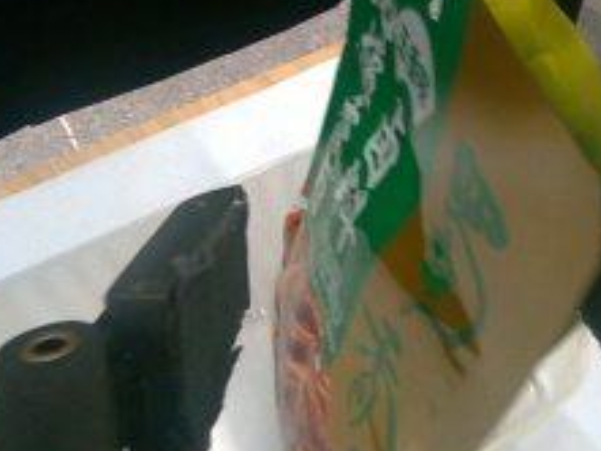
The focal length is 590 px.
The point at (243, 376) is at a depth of 0.312 metres.
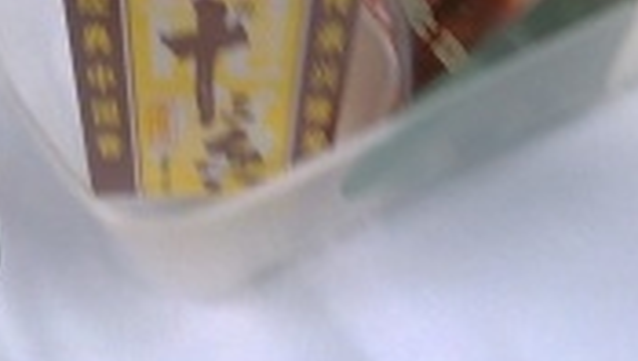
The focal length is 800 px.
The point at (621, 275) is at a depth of 0.207 metres.
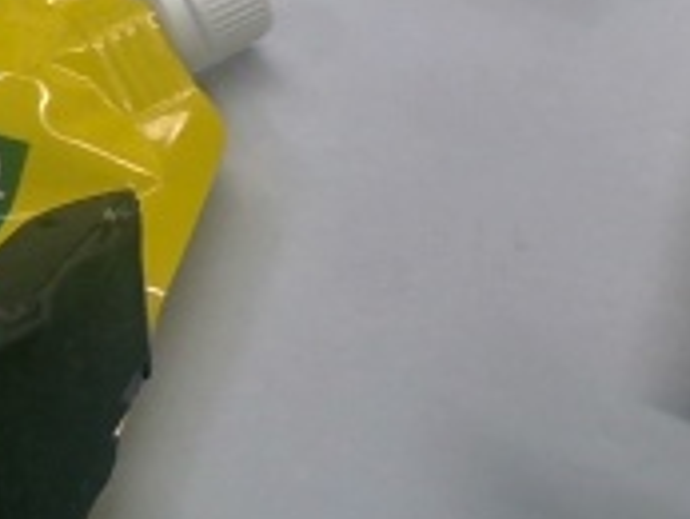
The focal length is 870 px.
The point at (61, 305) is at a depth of 0.078 metres.
